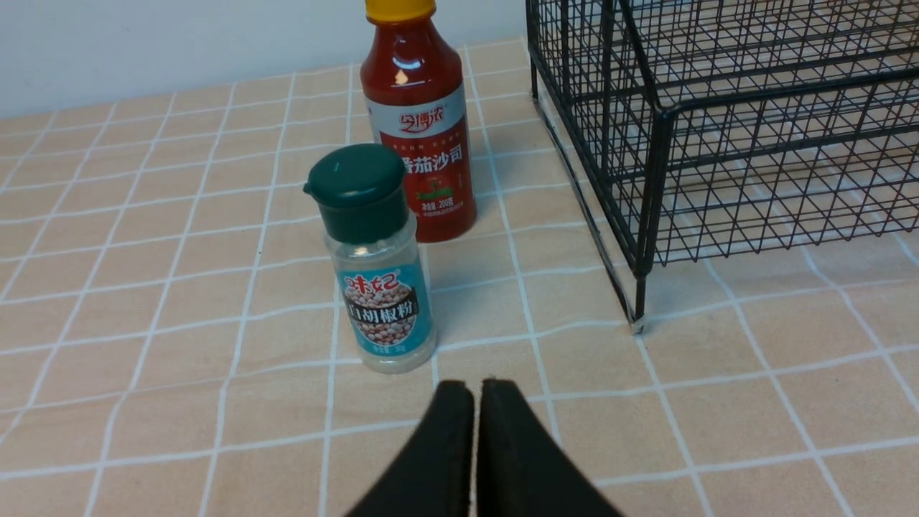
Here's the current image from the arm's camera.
Does the shaker at 378,265 measure wider than 20 millimetres across?
Yes
Find the depth of the checked cloth at 143,286. Roughly is fine.
361 millimetres
Nearer to camera: the shaker at 378,265, or the red sauce bottle at 421,136?
The shaker
How far is the rack at 652,208 from me, looking through this camera? Roughly is fine.
244 millimetres
